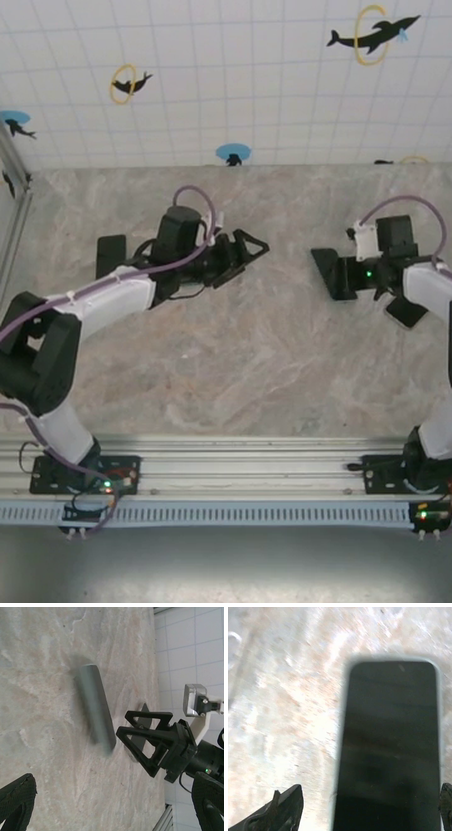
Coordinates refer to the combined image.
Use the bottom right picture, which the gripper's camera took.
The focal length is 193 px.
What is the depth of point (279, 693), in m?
0.20
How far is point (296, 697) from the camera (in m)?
0.20
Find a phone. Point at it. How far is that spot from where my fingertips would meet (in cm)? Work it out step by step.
Where the fingertips would meet: at (372, 794), depth ≈ 9.5 cm
Phone: at (388, 748), depth ≈ 15.5 cm
Forward = object depth - fingertip depth = 15.5 - 9.5 = 6.0 cm
Right of the fingertips ≈ 1.4 cm
Down from the fingertips ≈ -1.5 cm
Distance = sqrt(forward^2 + right^2 + down^2) = sqrt(6.0^2 + 1.4^2 + (-1.5)^2) = 6.3 cm
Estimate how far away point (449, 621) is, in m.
0.16
